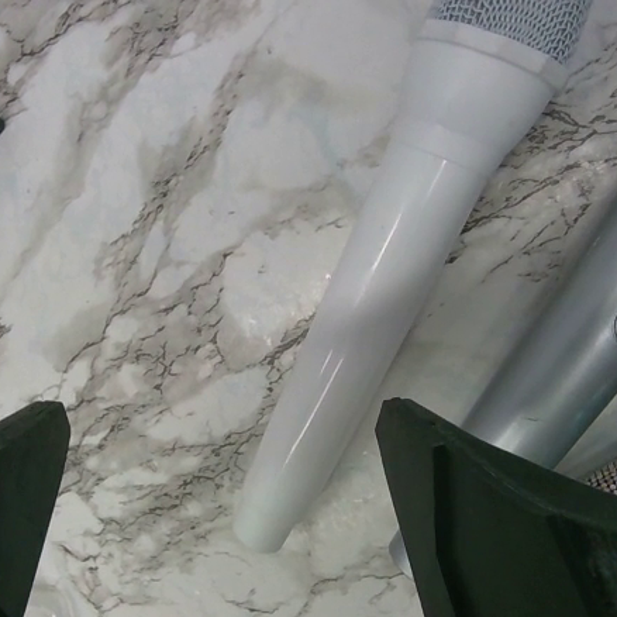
[request] If someone who confuses left with right were asked to point at the object on the right here, which would they point at, the white microphone at pixel (410, 240) or the silver microphone at pixel (607, 309)?
[reply] The white microphone
[request] To tow the white microphone at pixel (410, 240) over to the silver microphone at pixel (607, 309), which way should the robot drag it, right or left?
[reply] Right
